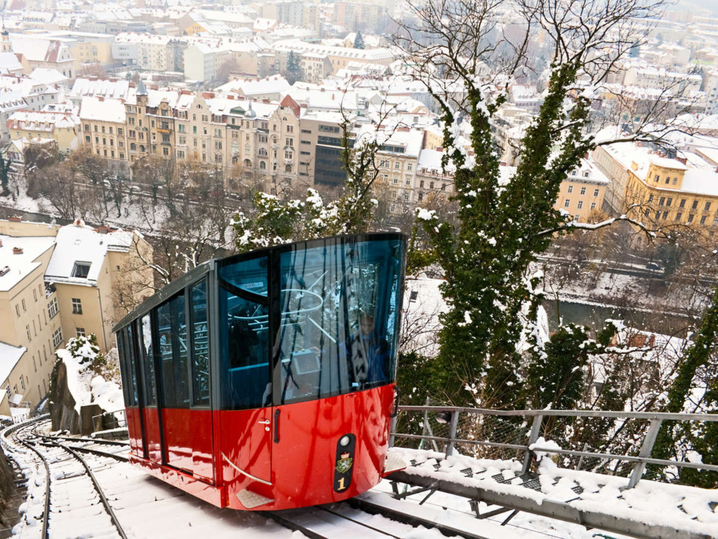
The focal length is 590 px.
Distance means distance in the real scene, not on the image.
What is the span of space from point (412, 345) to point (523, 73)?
1304 centimetres

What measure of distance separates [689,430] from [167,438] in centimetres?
1069

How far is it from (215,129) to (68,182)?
20219 millimetres

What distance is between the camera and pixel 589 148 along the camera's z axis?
1303 centimetres

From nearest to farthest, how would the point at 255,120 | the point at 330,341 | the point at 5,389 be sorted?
the point at 330,341 < the point at 5,389 < the point at 255,120

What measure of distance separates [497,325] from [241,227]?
9.57m

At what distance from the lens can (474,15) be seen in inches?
546

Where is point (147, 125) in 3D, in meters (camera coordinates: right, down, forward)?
(-26.23, -17.93, 73.00)

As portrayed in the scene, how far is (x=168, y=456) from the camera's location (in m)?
6.89

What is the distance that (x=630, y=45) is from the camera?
1305 cm

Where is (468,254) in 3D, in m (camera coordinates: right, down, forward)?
(2.60, -0.36, 13.88)

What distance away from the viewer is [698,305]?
36.8m

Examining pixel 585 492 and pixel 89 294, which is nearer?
pixel 585 492

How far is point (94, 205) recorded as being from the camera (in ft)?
183

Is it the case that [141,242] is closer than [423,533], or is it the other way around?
[423,533]

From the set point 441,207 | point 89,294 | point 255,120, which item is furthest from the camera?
point 255,120

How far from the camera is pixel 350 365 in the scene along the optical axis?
5.18 meters

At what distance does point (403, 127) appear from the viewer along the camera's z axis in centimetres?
6147

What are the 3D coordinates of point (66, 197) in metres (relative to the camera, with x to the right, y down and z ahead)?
(-26.61, -6.56, 53.47)

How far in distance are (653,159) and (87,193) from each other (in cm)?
5532

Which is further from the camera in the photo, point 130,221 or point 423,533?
point 130,221

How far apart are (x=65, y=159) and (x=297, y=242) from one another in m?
71.8

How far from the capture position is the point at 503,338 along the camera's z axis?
1366cm
